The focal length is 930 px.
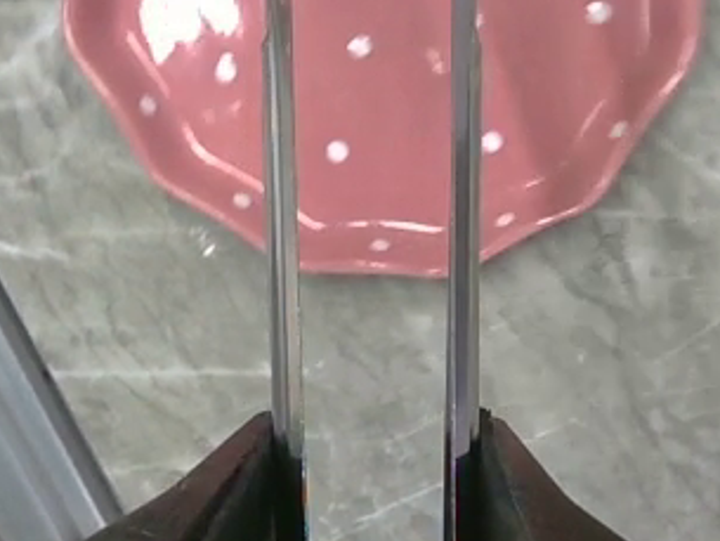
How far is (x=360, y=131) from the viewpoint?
305mm

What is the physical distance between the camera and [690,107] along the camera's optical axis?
0.30 m

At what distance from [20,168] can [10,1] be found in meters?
0.06

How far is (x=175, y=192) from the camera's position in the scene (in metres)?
0.30

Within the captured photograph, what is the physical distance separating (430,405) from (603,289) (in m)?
0.07

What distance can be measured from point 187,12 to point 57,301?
0.11 metres

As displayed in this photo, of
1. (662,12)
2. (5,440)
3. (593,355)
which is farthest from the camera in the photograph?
(5,440)

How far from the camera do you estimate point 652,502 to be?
330 millimetres

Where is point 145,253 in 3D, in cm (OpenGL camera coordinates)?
(-7.4, 0.5, -32.9)

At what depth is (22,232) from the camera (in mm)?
331

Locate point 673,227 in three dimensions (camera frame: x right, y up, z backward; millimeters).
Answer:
(107, 14, -311)

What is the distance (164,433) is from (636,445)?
6.74 inches

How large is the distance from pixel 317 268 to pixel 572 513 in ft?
0.68

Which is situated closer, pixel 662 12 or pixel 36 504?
pixel 662 12

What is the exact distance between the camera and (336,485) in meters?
0.34

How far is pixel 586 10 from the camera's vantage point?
0.29 meters

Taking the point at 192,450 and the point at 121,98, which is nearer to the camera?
the point at 121,98

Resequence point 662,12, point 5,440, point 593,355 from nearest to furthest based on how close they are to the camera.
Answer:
point 662,12, point 593,355, point 5,440

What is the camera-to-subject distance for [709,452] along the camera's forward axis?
32.5 centimetres

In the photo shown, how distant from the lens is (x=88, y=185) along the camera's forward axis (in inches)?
12.84

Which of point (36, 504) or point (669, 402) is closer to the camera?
point (669, 402)

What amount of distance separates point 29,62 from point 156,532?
0.26 metres

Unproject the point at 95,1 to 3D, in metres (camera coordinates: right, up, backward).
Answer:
(-0.082, 0.083, -0.298)
